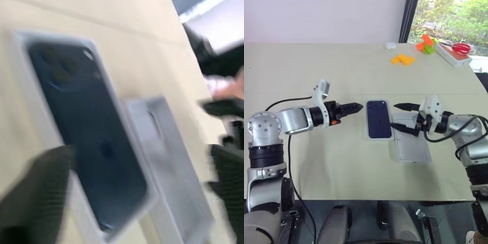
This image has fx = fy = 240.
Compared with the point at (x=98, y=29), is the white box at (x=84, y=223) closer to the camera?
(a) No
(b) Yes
(b)

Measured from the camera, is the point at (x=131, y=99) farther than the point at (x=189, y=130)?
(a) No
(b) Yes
(a)

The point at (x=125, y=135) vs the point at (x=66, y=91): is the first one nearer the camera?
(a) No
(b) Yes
(a)

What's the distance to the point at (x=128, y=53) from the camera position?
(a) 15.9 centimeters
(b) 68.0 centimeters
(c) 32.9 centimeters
(c)

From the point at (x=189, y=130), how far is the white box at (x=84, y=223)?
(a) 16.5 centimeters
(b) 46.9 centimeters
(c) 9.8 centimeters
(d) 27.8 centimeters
(d)

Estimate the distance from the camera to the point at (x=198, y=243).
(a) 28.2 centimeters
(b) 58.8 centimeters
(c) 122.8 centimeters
(a)

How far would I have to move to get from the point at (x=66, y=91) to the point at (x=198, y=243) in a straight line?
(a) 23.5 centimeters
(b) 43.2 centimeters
(a)

